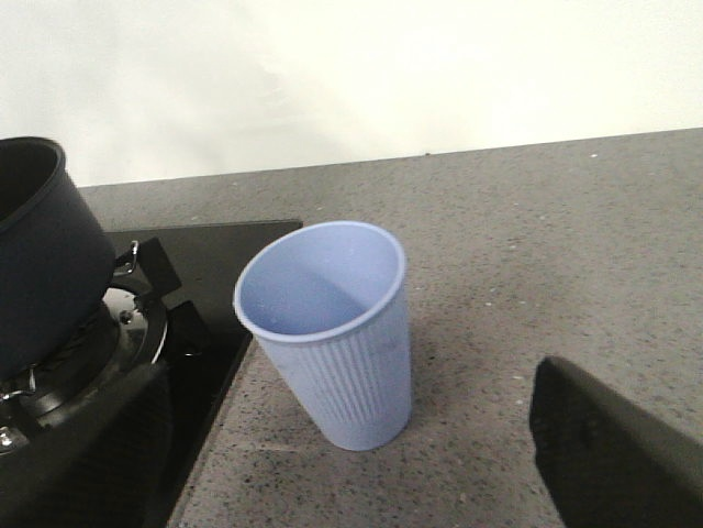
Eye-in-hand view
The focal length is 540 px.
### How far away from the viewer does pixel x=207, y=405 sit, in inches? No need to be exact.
13 in.

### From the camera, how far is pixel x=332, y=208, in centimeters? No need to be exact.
49 cm.

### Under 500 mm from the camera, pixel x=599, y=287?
Yes.

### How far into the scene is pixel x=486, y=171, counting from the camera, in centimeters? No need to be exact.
48 cm.

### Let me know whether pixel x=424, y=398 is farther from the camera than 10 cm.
Yes.

